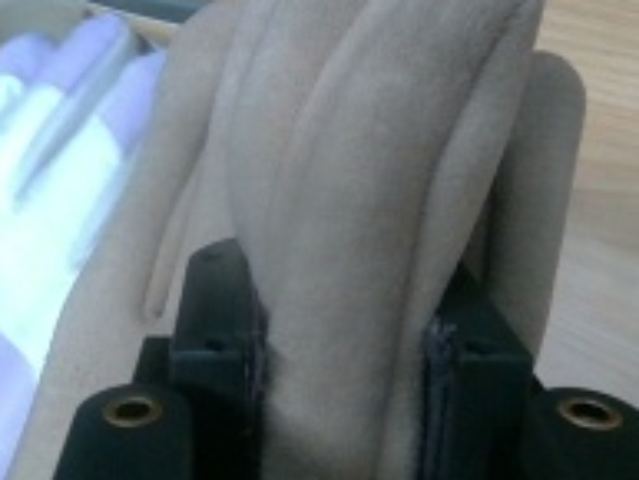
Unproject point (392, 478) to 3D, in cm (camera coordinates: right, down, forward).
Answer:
(0.8, 2.8, 8.4)

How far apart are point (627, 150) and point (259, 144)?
0.727ft

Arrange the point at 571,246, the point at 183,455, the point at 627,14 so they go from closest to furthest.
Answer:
the point at 183,455 < the point at 571,246 < the point at 627,14

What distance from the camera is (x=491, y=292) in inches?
4.04

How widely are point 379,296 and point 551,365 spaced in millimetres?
182

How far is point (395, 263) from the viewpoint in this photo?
8.2cm

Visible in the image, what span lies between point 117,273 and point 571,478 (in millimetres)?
97

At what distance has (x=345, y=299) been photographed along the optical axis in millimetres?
80

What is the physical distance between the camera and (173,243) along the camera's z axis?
0.135 meters

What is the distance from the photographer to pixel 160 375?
0.082 meters

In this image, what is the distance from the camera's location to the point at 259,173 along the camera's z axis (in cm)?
9.4

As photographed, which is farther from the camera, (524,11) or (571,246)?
(571,246)

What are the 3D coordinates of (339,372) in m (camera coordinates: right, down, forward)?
(0.002, 0.015, 0.081)

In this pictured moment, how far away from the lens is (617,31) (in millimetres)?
305

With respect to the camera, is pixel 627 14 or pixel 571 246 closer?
pixel 571 246

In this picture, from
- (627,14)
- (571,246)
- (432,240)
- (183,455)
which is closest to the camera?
(183,455)

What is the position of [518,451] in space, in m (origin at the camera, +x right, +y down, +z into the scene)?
(0.020, 0.021, 0.074)

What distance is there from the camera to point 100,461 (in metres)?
0.062

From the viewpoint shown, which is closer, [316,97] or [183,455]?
[183,455]

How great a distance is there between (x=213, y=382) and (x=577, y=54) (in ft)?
0.886

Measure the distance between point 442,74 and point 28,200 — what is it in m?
0.173

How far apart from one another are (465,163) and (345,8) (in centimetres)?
2.5

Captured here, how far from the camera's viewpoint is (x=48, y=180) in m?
0.223
